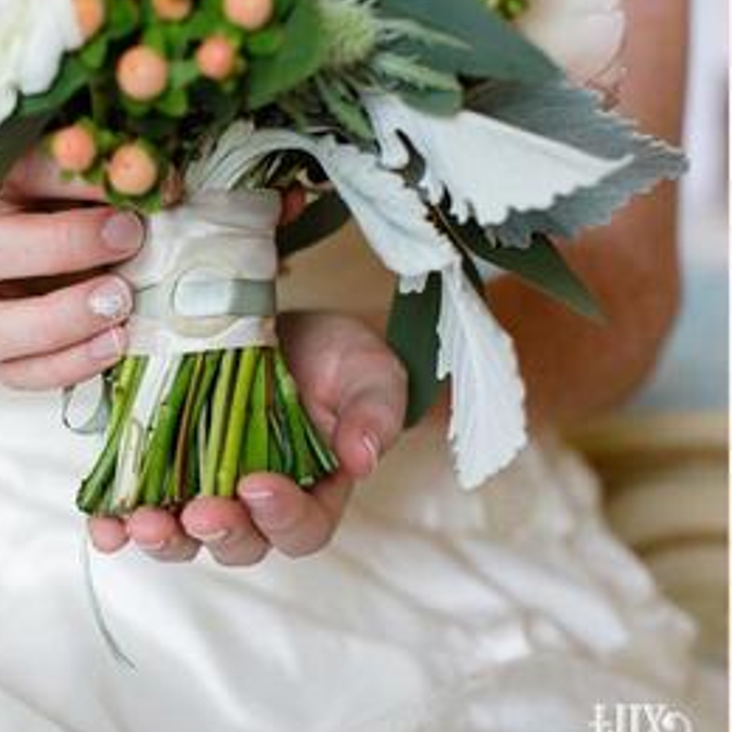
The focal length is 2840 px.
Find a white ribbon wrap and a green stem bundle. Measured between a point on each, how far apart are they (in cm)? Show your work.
White ribbon wrap: pixel (206, 274), depth ≈ 71.4 cm
Green stem bundle: pixel (201, 432), depth ≈ 71.9 cm
Difference across the image ≈ 4.0 cm
Depth difference = 71.9 - 71.4 = 0.5 cm
Straight-line distance = sqrt(difference across the image^2 + depth difference^2) = sqrt(4.0^2 + 0.5^2) = 4.0 cm
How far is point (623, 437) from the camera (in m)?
1.018
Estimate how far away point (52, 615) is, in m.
0.835
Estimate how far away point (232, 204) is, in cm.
71.5
